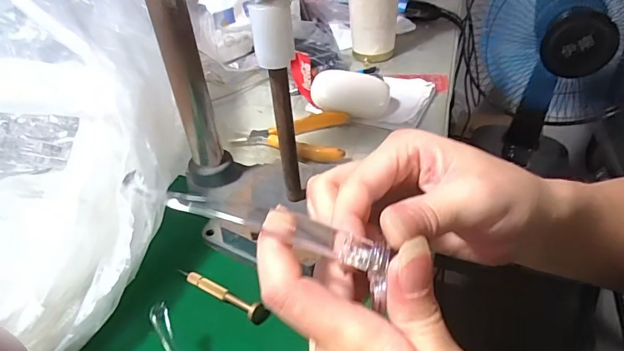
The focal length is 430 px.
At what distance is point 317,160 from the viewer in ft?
1.563

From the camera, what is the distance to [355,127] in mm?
530

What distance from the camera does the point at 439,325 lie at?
160 millimetres

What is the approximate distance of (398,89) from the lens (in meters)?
0.574

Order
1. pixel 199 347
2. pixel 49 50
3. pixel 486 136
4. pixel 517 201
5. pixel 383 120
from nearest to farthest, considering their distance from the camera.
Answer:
pixel 517 201, pixel 199 347, pixel 49 50, pixel 383 120, pixel 486 136

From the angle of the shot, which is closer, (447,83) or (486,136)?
(447,83)

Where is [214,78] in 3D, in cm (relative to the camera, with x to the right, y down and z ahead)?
(-14.9, -14.9, 65.4)

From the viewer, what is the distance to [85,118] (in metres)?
0.370

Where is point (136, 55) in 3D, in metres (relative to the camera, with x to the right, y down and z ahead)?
(-0.163, -0.111, 0.398)

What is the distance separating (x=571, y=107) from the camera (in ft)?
2.425

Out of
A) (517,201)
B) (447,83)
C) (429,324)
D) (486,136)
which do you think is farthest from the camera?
(486,136)

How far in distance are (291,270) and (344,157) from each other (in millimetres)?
323

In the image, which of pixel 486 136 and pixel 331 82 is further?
pixel 486 136

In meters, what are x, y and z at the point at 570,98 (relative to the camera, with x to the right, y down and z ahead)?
(0.444, -0.133, 0.735)

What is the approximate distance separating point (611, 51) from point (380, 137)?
0.402m

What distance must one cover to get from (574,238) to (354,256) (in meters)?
0.148

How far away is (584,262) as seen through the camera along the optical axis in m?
0.265

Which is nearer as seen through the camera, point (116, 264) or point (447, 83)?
point (116, 264)

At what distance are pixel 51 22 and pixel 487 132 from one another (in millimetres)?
934

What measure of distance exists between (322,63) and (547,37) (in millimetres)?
352

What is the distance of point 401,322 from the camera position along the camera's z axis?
0.161m

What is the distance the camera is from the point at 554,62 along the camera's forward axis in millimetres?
674

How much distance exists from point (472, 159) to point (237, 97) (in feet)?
1.449
